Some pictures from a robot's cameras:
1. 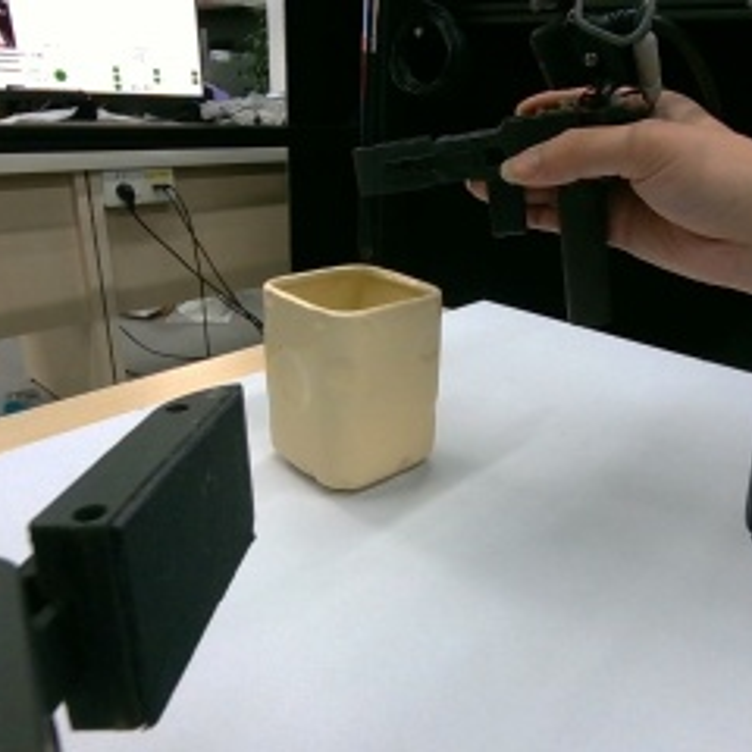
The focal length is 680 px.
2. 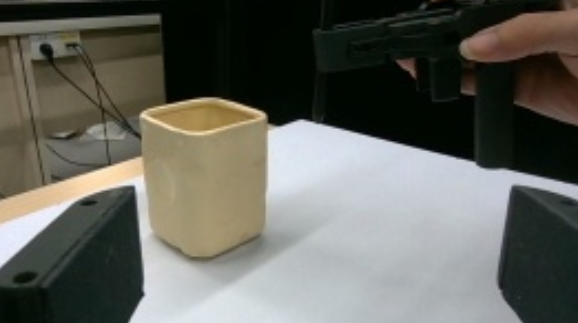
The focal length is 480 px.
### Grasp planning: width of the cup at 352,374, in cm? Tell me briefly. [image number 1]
The cup at 352,374 is roughly 9.6cm across.

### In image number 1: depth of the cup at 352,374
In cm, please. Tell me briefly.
The cup at 352,374 lies at roughly 35.0cm from the camera.

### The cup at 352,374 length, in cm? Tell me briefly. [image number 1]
The longest visible dimension of the cup at 352,374 is 13.9cm.

